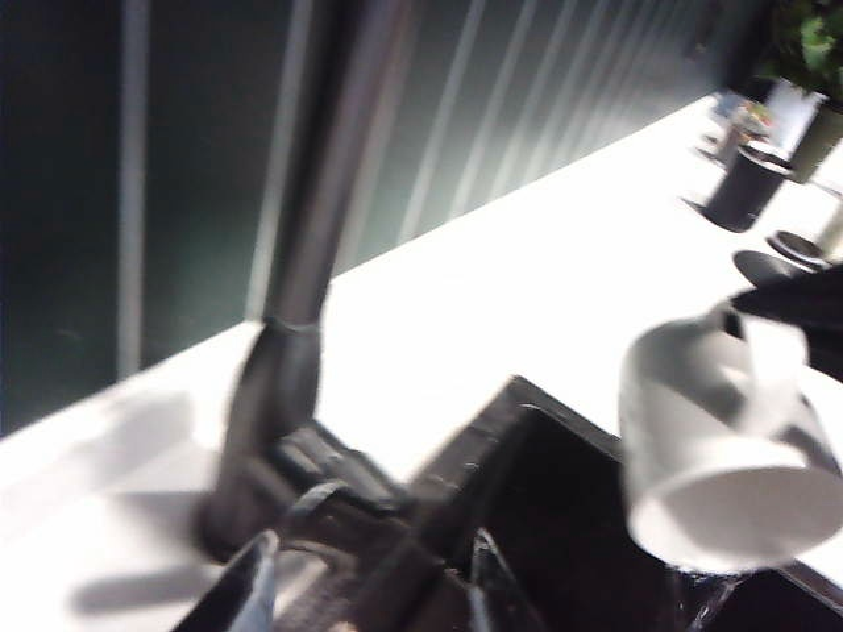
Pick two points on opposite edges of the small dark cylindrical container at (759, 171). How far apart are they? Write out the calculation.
True size ~ 6.8 cm
Opposite edges: (725, 178), (767, 202)
Size in pixels = sqrt((767 - 725)**2 + (202 - 178)**2) = 48 px
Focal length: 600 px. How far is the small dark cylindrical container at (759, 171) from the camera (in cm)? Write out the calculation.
Distance = focal length * true size / size in pixels = 600 * 6.8 / 48 = 85.0 cm
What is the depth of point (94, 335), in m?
0.257
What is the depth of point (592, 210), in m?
0.814
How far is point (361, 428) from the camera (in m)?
0.389
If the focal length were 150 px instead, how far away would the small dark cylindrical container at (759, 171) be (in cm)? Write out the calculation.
Distance = focal length * true size / size in pixels = 150 * 6.8 / 48 = 21.2 cm
